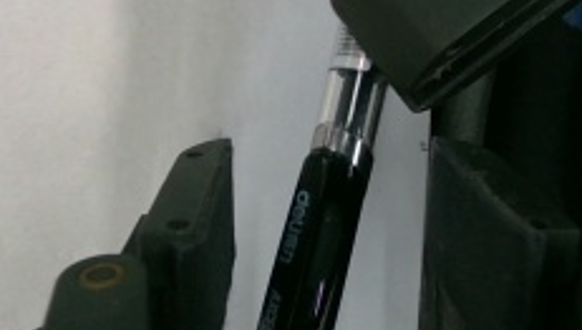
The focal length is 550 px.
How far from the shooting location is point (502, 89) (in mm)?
268

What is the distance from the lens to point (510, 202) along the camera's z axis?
7.8cm

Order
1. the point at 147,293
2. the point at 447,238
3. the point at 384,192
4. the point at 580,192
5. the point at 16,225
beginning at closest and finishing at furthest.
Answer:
the point at 147,293
the point at 447,238
the point at 16,225
the point at 384,192
the point at 580,192

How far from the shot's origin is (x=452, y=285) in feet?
0.312

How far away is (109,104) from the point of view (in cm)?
14.9

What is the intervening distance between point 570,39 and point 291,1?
171 millimetres

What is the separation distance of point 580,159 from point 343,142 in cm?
21.1

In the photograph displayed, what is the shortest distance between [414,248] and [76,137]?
10.5 centimetres

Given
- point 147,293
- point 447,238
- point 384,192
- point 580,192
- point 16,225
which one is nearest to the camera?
point 147,293

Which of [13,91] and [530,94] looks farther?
[530,94]

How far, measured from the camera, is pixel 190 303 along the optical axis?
0.239 ft

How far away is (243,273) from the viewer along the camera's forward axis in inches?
6.13

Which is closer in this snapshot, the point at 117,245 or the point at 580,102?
the point at 117,245

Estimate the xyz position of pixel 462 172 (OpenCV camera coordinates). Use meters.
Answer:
(0.028, 0.001, 0.090)

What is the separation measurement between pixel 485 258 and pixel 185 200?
46 millimetres

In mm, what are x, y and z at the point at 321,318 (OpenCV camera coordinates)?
(4, 22, 79)

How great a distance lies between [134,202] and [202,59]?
0.045 metres

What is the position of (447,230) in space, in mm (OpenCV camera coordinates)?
(27, 11, 96)

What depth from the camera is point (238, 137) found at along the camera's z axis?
0.520 ft

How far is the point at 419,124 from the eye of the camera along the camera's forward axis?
17.6 cm

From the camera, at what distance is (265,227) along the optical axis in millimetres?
159

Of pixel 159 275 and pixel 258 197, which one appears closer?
pixel 159 275

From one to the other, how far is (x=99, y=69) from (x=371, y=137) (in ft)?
0.288
